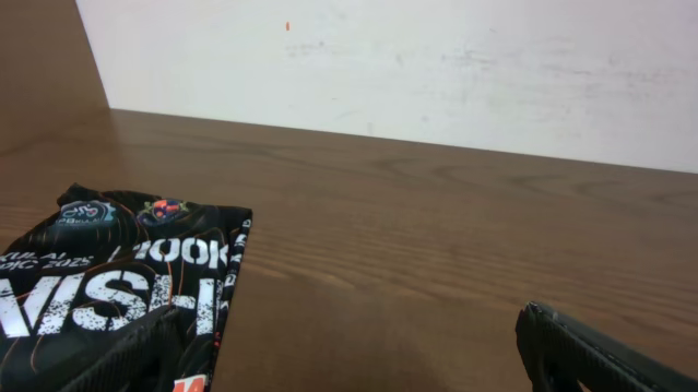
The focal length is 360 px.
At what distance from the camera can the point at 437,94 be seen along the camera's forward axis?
1.855 feet

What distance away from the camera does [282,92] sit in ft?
1.988

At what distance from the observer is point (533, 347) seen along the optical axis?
87 millimetres

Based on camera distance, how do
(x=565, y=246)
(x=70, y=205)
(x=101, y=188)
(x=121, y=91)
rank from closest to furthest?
1. (x=70, y=205)
2. (x=565, y=246)
3. (x=101, y=188)
4. (x=121, y=91)

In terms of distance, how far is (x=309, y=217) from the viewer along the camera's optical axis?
41.1 centimetres

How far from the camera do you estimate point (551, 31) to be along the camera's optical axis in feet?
1.623

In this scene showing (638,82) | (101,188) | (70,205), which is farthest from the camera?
(638,82)

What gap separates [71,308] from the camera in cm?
24.1

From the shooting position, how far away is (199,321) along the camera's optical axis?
0.265 meters

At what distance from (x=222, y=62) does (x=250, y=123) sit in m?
0.111

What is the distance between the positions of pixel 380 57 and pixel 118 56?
460mm

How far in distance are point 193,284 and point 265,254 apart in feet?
0.268

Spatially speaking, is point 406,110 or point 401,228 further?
point 406,110

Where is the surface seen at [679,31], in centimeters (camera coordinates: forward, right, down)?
(47.2, 44.7, -22.3)

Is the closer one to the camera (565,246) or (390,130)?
(565,246)

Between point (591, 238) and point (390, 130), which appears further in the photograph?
point (390, 130)

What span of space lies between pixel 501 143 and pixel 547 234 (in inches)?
8.91

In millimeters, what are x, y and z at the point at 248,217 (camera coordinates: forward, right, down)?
(398, -112, 24)

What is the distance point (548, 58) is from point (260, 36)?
1.443ft

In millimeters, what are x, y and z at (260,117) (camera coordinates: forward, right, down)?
(637, -158, -141)

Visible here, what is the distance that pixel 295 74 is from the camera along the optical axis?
58.8cm

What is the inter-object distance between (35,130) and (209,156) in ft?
0.950

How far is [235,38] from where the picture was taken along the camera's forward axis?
22.51 inches
